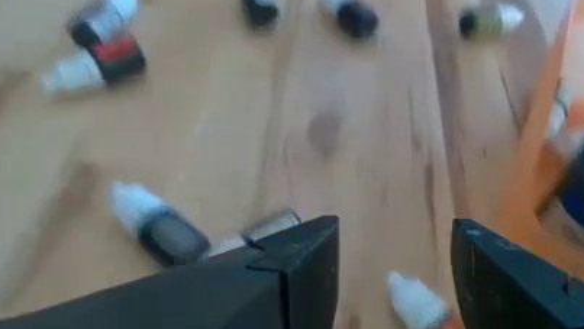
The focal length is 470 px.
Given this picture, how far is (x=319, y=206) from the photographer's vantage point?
0.21 metres

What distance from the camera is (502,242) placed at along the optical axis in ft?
0.28

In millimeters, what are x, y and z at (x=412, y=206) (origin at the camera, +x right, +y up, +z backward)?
(57, -20, -214)

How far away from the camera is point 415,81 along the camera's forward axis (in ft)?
0.89

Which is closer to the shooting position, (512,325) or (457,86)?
(512,325)

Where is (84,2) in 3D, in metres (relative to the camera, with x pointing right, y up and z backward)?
(-0.123, 0.098, -0.300)

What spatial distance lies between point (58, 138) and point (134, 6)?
0.330ft

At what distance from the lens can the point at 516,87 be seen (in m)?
0.27

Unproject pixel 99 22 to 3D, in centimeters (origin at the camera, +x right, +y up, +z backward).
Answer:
(-10.1, 7.6, -26.4)

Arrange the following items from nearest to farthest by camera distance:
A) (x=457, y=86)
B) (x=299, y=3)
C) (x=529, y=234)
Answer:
(x=529, y=234)
(x=457, y=86)
(x=299, y=3)

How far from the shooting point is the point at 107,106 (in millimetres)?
246

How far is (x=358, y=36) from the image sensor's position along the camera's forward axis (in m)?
0.29

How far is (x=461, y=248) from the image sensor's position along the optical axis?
0.09 meters

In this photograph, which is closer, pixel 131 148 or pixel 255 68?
pixel 131 148

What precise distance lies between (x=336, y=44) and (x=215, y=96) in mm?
86

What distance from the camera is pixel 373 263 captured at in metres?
0.20

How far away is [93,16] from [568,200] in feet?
0.81

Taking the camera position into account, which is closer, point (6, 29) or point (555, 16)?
point (6, 29)

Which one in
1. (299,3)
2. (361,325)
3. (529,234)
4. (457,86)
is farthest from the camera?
(299,3)

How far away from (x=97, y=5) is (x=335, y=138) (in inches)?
6.02

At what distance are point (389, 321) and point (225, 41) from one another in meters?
0.19

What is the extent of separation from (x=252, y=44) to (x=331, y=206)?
0.12 meters

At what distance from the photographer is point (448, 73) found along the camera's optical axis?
27.8cm
